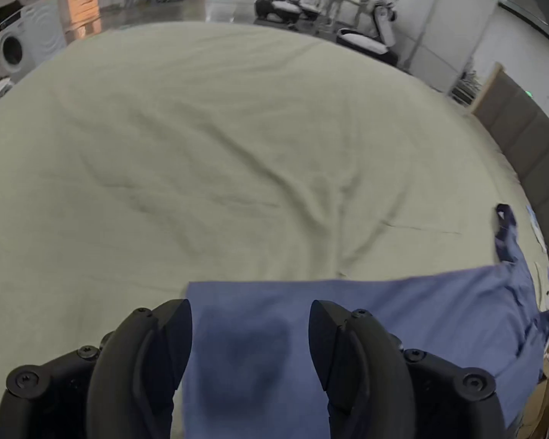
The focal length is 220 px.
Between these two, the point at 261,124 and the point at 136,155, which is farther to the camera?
the point at 261,124

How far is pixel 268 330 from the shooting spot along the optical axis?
133 millimetres

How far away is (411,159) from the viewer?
0.948ft

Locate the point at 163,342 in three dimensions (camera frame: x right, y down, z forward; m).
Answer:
(-0.044, 0.052, 0.072)

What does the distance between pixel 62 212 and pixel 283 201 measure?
211 mm

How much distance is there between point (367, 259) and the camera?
0.599 ft

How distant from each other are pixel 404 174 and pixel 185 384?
1.069 ft

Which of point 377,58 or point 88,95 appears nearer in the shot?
point 88,95

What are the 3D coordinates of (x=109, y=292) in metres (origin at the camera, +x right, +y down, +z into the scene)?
(-0.117, 0.055, 0.121)

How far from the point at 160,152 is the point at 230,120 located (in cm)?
9.3

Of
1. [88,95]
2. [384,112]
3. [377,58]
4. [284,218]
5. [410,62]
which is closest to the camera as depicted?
[284,218]

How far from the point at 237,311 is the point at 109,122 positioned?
0.874 feet

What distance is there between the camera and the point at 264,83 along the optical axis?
30.5 cm

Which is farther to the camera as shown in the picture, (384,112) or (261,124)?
(384,112)

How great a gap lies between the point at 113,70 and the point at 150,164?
31.1cm

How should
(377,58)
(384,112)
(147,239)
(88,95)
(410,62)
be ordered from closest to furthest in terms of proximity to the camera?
(147,239)
(88,95)
(384,112)
(377,58)
(410,62)

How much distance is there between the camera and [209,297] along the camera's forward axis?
13.5 centimetres

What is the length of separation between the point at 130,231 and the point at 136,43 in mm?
561

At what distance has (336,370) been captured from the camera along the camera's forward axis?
71mm

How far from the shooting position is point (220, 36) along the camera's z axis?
425 millimetres

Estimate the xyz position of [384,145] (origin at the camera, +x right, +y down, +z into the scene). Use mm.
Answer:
(166, -106, 286)

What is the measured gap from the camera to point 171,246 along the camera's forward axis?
15.0cm

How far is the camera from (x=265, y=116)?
255 mm
